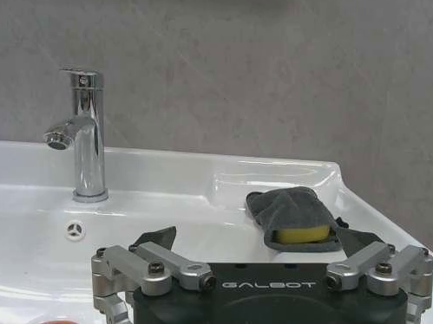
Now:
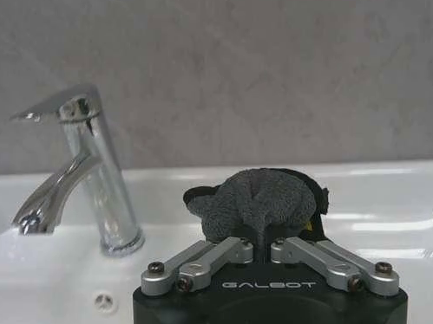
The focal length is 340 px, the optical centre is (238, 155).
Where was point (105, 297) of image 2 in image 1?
[76, 226]
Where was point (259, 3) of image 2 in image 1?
[214, 44]
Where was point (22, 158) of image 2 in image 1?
[12, 127]
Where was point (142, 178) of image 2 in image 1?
[113, 152]
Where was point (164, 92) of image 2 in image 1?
[141, 91]
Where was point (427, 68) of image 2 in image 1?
[312, 100]
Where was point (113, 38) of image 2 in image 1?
[112, 49]
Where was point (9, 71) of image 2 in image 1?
[25, 59]
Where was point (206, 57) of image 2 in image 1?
[175, 72]
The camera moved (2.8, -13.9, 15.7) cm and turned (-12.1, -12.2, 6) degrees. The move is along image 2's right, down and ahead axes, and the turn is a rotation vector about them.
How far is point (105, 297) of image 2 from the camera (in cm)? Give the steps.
Same point in image 1: (76, 226)
Lens distortion: small
Corrected for the turn = (76, 226) rotated by (12.1, 12.2, -6) degrees = (164, 162)
Disparity in y = 162 - 297 = -135 px
Pixels from centre = 162 - 155 = 7 px
Depth = (focal length · move down - pixels from centre · move ahead) / disparity = (340 · (-13.9) - 7 · 15.7) / (-135) = (-4726 - 109.9) / (-135) = -4835.9 / (-135) = 35.8 cm
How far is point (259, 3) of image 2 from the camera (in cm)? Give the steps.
Same point in image 1: (214, 44)
Lens distortion: small
Corrected for the turn = (214, 44) rotated by (12.1, 12.2, -6) degrees = (271, -44)
Disparity in y = -44 - 3 = -47 px
Pixels from centre = -44 - 155 = -199 px
Depth = (focal length · move down - pixels from centre · move ahead) / disparity = (340 · (-13.9) - (-199) · 15.7) / (-47) = (-4726 - (-3124.3)) / (-47) = -1601.7 / (-47) = 34.1 cm
